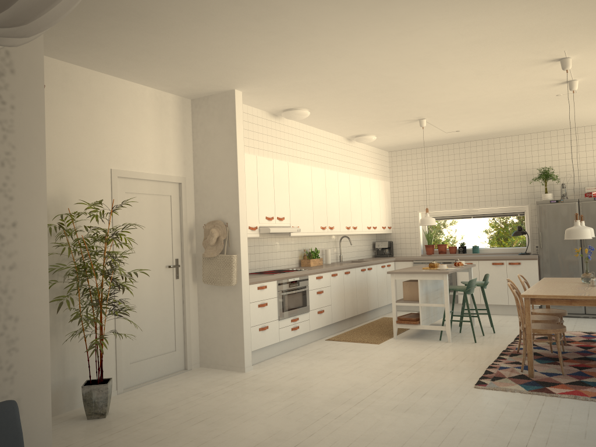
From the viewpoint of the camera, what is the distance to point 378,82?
17.4 ft

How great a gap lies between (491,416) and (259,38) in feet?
10.8

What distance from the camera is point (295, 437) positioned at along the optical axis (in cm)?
346

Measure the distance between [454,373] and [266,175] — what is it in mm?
3034

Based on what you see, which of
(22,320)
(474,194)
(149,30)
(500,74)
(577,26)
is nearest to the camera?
(22,320)

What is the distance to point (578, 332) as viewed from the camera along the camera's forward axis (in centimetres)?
650

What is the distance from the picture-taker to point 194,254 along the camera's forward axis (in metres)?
5.57

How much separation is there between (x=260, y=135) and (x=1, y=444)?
4750 mm

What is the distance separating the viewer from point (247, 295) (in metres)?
5.32

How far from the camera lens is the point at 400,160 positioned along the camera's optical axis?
9589mm

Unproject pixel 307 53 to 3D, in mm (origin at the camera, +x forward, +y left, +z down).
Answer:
(4395, -82, -1412)

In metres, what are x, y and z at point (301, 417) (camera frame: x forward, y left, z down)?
(3.85, -0.03, 1.47)

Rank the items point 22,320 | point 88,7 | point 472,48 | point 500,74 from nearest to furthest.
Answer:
point 22,320
point 88,7
point 472,48
point 500,74

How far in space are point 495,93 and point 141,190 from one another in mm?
4063

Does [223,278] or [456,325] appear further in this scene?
[456,325]

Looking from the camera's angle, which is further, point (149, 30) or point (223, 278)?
point (223, 278)

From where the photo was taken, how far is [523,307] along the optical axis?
17.1 feet

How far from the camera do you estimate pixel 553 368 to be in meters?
4.83

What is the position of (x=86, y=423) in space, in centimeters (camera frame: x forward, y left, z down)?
(390, 160, 154)

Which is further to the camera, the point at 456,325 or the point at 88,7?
the point at 456,325

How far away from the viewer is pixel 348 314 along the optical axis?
739 cm

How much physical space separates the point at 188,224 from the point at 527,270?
5320 millimetres

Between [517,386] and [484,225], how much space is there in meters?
4.98
